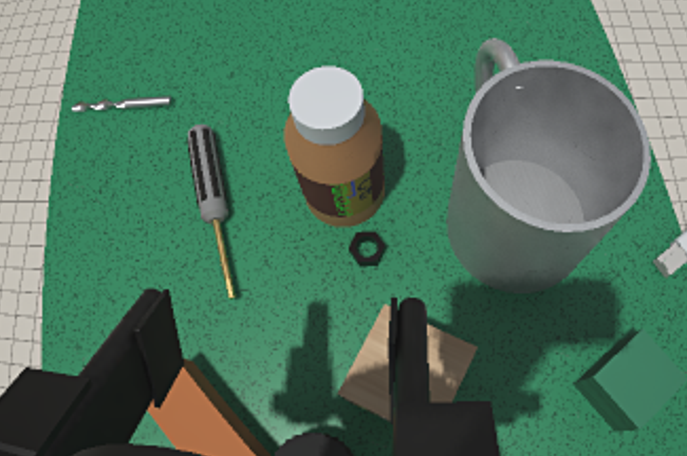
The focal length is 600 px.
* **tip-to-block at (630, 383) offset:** 13.1 cm right, 8.0 cm down and 7.4 cm forward
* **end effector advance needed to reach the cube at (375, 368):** 7.2 cm
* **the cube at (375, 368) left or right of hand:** right
